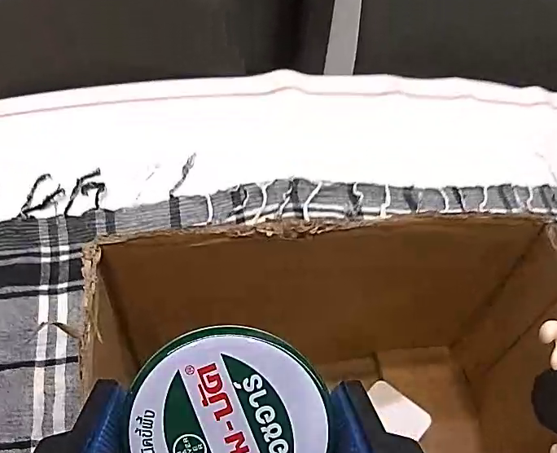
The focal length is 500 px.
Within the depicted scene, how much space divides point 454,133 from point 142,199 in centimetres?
33.8

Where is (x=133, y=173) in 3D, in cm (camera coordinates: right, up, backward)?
(-12.8, 4.9, -43.4)

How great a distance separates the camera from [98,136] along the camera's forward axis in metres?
0.46

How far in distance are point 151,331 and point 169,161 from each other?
8.83 inches

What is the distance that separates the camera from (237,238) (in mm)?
212

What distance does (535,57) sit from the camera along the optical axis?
2.106ft

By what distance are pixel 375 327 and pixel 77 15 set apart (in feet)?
1.46

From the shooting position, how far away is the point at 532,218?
0.24 m

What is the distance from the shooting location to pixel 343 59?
59.20 inches

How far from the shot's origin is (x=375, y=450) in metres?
0.09

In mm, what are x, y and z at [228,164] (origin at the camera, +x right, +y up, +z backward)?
(-45, 57, -452)

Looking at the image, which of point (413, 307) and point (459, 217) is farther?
point (413, 307)

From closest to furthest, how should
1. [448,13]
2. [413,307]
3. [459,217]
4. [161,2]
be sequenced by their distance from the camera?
[459,217] < [413,307] < [161,2] < [448,13]

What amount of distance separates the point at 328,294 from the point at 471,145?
33.6 centimetres

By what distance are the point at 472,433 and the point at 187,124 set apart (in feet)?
1.23

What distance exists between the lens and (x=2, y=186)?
0.41 metres

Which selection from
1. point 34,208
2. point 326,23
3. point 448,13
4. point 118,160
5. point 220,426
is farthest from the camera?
point 326,23

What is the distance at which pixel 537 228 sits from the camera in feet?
0.80

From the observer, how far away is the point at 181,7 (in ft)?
1.65

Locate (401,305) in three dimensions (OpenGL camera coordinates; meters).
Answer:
(0.073, -0.045, -0.285)

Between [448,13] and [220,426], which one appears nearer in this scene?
[220,426]

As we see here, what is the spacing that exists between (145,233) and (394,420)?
0.18 m

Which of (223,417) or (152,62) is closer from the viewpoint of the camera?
(223,417)
